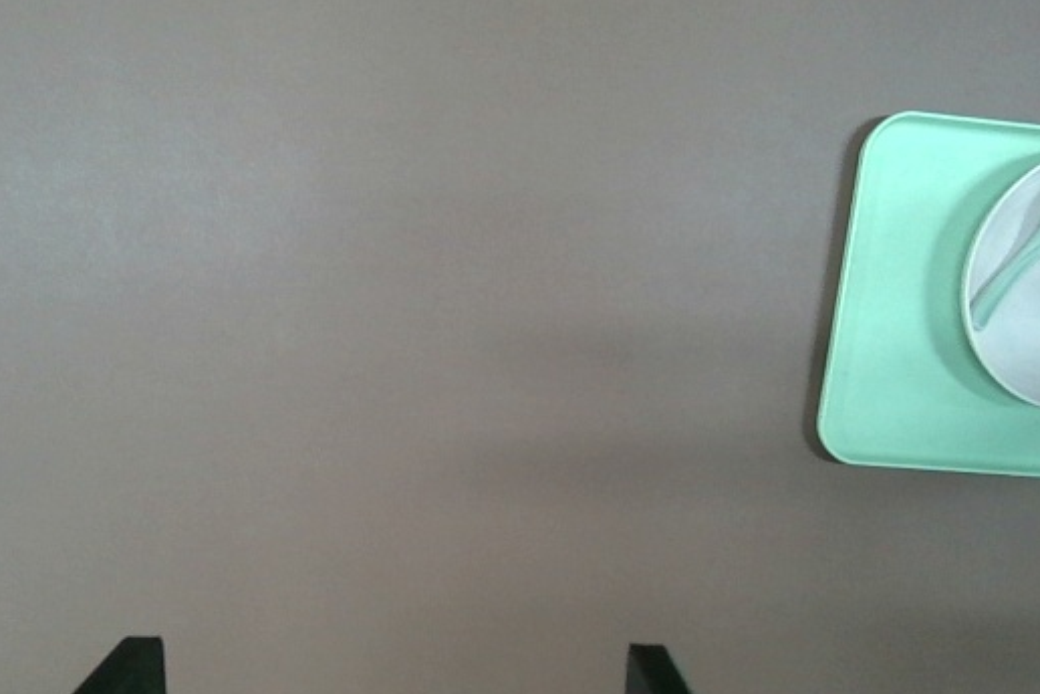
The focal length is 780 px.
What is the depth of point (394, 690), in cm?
61.7
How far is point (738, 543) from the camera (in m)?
0.62
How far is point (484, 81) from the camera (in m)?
0.55
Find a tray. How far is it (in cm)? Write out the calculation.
Pixel: (907, 398)
Edges: (949, 468), (971, 120)
Size in the image = √((971 - 949)² + (468 - 120)²) = 349 px
Physical size ≈ 26.7 cm
Distance from the camera = focal length · physical size / size in the image = 780 · 26.7 / 349 = 59.7 cm
